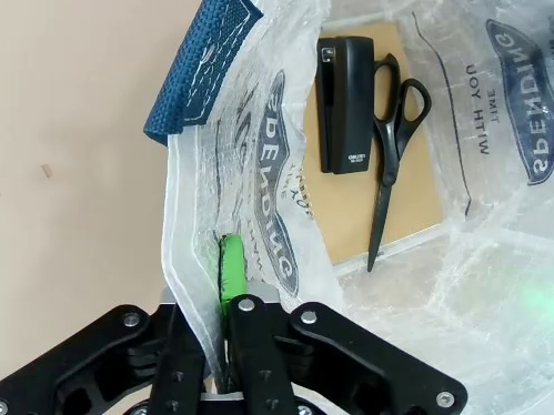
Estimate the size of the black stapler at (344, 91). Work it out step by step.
Physical size ~ 10.8 cm
Opposite edges: (344, 37), (344, 172)
Size in pixels = 172 - 37 = 135 px
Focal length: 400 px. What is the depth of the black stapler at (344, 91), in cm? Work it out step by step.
Distance = focal length * physical size / size in pixels = 400 * 10.8 / 135 = 32.0 cm
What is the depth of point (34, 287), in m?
0.332
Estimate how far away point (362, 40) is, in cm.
29.7
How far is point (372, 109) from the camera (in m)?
0.310
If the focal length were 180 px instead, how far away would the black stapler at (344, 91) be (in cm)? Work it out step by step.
Distance = focal length * physical size / size in pixels = 180 * 10.8 / 135 = 14.4 cm
